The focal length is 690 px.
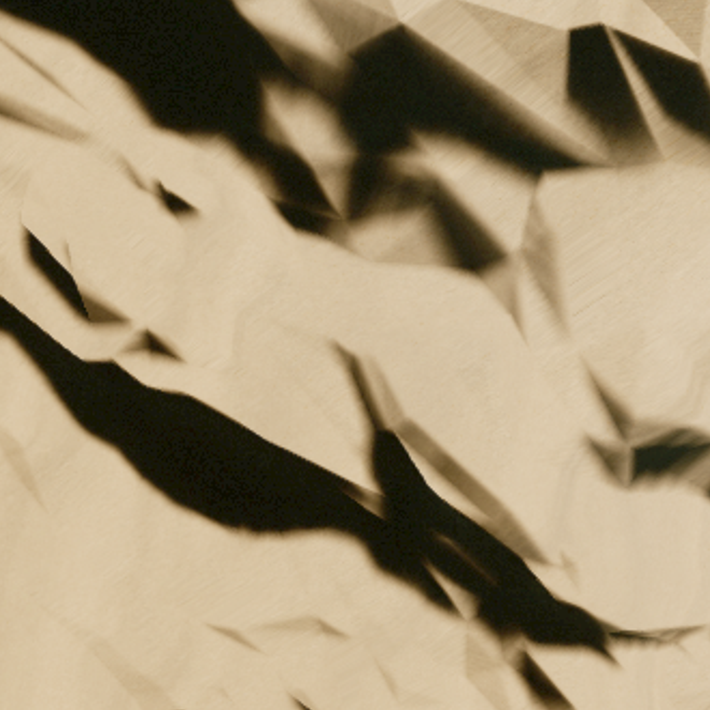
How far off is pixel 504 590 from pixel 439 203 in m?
4.26

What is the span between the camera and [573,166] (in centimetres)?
581

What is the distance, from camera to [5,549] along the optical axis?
814 centimetres

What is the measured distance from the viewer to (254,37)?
591 cm

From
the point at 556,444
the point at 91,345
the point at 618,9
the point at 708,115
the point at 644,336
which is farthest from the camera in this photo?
the point at 91,345

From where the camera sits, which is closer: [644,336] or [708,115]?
[708,115]

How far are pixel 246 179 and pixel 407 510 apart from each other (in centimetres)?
375

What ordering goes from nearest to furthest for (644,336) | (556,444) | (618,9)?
(618,9), (644,336), (556,444)

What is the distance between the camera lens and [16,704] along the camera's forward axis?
26.8 feet

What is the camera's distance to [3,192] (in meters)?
6.80

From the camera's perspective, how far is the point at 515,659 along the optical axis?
322 inches

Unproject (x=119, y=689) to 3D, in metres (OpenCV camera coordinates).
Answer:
(-3.01, 4.20, 8.64)

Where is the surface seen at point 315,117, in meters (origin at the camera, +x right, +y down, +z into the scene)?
(-0.38, -2.13, 6.05)

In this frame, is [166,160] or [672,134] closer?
[672,134]

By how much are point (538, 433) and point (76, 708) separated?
6669 mm

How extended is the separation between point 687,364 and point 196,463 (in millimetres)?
5348

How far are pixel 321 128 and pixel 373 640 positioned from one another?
5.83 meters

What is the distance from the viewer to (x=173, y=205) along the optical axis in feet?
22.1

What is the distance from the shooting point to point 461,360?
6167 mm

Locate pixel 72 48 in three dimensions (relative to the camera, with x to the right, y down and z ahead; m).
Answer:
(-2.76, -2.98, 6.37)

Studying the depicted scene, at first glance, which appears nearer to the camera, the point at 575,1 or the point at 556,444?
the point at 575,1

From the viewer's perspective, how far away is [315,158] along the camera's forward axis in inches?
245

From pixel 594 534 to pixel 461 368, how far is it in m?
2.27
